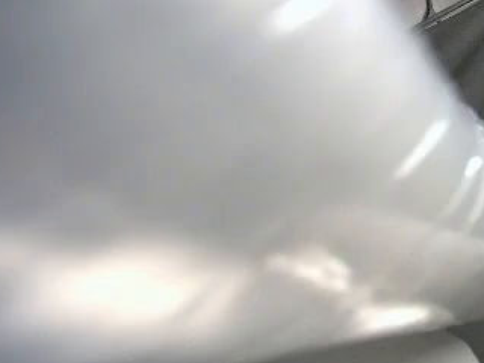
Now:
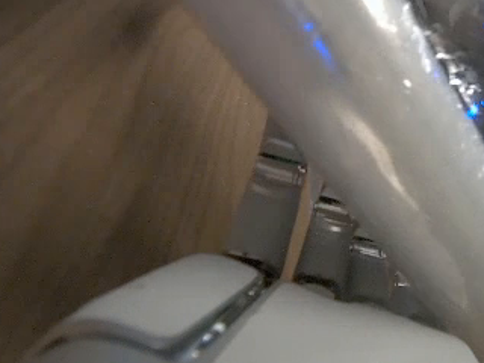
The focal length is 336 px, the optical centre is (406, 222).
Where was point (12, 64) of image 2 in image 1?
out of view
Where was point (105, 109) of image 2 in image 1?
out of view
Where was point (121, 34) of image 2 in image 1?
out of view
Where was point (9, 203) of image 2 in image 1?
out of view
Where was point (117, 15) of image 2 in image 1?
out of view
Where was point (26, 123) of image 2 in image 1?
out of view
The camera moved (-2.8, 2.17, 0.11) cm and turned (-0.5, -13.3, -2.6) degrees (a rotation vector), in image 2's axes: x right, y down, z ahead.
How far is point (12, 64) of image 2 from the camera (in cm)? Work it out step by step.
In image 1: out of view, so can't triangulate
Depth by eye ≈ 12.6 cm
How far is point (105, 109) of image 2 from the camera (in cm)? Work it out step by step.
In image 1: out of view, so can't triangulate
Depth by eye ≈ 15.6 cm
